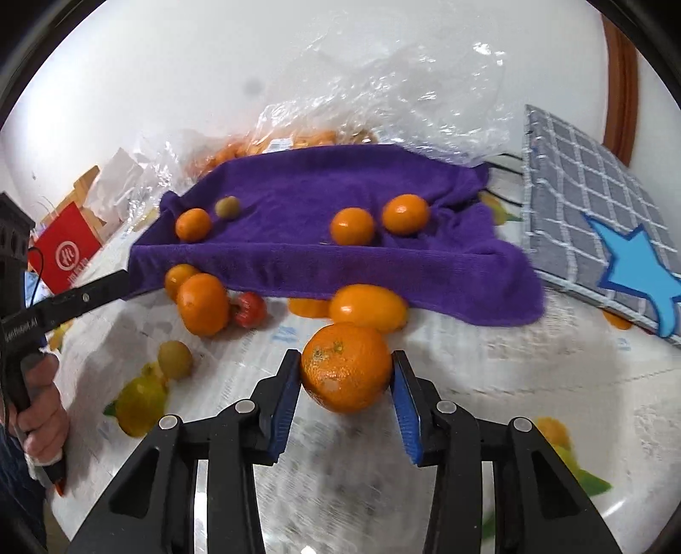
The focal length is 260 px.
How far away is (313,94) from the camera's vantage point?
0.35 m

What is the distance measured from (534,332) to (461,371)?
0.198ft

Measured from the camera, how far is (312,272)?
0.540ft

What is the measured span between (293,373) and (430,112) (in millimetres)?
335

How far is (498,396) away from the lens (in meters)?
0.11

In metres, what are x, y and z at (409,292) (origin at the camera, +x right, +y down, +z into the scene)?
(0.038, 0.001, 0.155)

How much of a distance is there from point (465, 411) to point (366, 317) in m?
0.08

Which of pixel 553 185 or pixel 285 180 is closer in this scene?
pixel 553 185

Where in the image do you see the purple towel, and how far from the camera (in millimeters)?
[297,251], 158 millimeters

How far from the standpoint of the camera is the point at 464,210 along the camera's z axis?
19.5 cm

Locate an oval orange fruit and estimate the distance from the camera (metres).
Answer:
[367, 307], 0.141 metres

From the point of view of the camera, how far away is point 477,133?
0.24 m

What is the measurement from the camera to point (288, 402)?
9.0cm

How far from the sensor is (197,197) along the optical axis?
0.28m

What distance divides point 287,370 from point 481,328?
0.12 metres

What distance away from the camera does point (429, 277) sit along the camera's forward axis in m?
0.14

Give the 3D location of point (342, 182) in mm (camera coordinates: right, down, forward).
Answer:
(-4, -125, 286)

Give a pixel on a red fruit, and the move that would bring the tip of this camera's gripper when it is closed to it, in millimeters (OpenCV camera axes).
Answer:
(248, 309), offset (-62, -25, 28)

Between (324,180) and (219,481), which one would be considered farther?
(324,180)

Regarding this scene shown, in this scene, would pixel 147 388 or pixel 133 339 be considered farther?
pixel 133 339
